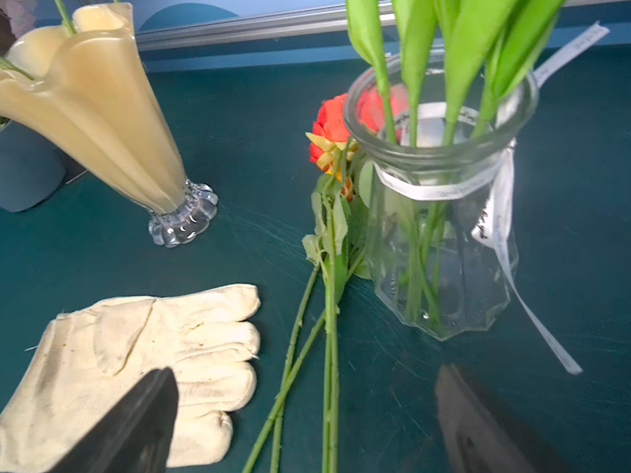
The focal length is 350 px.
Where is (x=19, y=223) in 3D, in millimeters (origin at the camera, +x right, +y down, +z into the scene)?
(-487, -21, 546)

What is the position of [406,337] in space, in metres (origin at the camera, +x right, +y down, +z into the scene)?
(0.075, 0.076, 0.301)

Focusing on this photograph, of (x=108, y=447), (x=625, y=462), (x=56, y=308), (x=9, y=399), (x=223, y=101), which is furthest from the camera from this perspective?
(x=223, y=101)

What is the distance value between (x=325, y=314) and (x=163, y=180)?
217 mm

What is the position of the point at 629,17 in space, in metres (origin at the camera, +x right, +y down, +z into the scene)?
(0.385, -0.251, 0.417)

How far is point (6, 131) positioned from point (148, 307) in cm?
36.7

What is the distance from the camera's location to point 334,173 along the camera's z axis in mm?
385

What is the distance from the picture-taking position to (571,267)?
0.299 m

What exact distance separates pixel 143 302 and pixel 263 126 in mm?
296

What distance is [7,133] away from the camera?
478 mm

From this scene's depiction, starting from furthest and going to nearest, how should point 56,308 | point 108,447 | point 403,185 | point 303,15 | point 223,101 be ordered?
point 223,101
point 303,15
point 56,308
point 403,185
point 108,447

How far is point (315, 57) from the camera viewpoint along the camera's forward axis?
1.996ft

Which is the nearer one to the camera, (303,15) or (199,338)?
(199,338)

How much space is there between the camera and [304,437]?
0.913 ft

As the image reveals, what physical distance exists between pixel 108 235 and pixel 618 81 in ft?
2.173

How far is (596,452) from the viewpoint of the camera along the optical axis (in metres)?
0.236

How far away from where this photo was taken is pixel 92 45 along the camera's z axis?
0.251 meters

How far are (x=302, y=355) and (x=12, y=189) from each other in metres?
0.538

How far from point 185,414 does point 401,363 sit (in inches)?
7.18

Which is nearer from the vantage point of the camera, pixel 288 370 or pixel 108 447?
pixel 108 447

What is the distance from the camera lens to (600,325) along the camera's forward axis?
272 mm

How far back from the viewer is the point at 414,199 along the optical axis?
19.7 centimetres

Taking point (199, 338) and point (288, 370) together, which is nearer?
point (288, 370)
